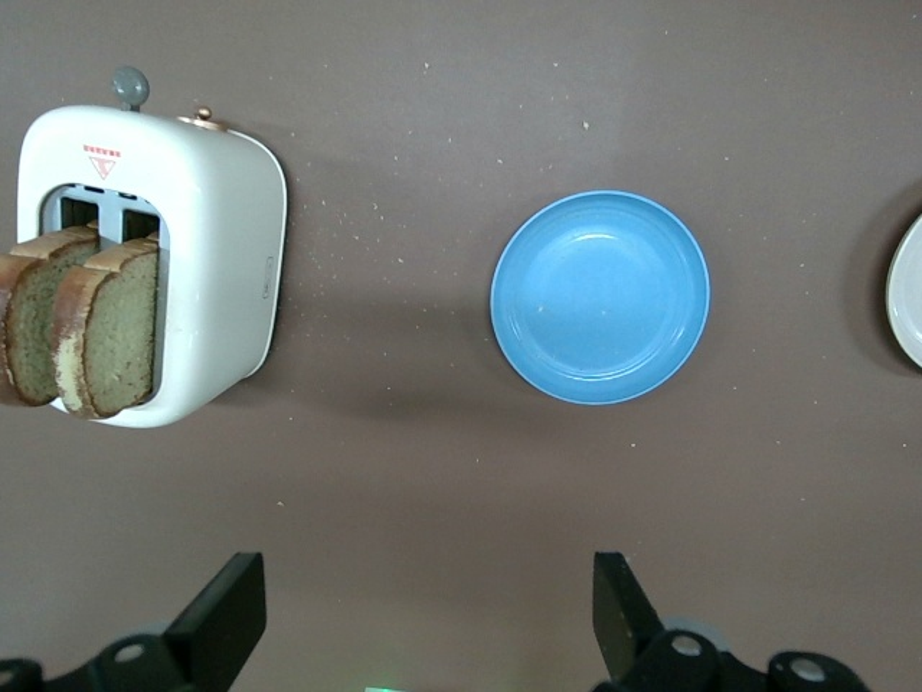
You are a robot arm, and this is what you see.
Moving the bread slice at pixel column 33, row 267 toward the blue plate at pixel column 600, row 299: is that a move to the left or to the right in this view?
right
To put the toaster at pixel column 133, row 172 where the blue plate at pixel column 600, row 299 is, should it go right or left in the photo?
right
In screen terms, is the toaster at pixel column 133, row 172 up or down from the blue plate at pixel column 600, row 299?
up
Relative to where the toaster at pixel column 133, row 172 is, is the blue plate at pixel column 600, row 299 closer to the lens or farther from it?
farther
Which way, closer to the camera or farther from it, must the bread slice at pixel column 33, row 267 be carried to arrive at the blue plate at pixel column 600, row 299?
farther
